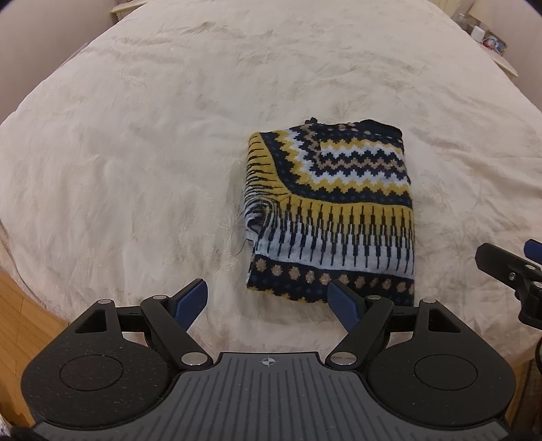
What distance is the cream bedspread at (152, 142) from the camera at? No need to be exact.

360 mm.

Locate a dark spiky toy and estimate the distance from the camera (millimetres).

Dark spiky toy not visible.

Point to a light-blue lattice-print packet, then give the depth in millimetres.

Not in view.

